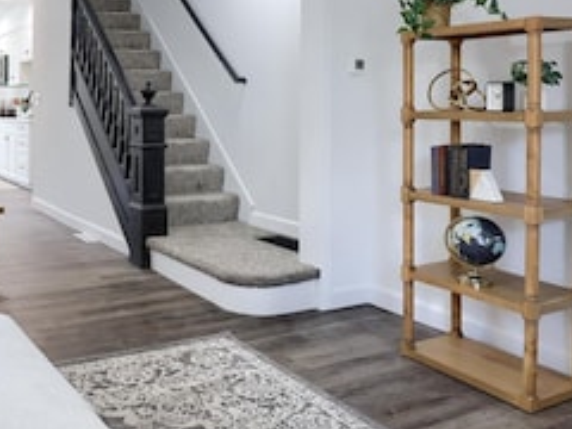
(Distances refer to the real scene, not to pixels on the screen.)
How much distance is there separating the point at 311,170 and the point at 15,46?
23.6 ft

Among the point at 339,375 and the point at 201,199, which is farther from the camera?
the point at 201,199

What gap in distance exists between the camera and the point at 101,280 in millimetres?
4023

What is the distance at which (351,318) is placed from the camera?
372 cm

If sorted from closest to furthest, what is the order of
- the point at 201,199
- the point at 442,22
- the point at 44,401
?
the point at 44,401, the point at 442,22, the point at 201,199

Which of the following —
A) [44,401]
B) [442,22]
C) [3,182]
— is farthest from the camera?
[3,182]

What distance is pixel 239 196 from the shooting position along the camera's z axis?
493 centimetres

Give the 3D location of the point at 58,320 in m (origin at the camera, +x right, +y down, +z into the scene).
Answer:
(-1.23, 0.57, 3.27)

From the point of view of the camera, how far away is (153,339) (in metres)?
3.14

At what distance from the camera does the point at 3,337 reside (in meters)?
1.80

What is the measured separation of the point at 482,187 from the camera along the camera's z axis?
2947 mm

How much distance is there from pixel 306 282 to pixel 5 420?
2.48m

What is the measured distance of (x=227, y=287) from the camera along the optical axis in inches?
143

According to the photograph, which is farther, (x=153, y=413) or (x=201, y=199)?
(x=201, y=199)

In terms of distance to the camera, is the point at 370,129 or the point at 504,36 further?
the point at 370,129

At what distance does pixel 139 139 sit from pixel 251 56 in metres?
1.13

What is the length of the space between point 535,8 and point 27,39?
304 inches

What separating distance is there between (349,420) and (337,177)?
4.91 ft

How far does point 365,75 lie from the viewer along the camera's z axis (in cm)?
371

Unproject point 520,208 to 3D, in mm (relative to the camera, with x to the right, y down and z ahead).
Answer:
(880, -50, 2768)

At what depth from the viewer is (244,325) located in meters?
3.46

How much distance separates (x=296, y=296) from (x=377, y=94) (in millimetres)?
1240

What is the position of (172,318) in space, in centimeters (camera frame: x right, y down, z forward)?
(-64, 55, 346)
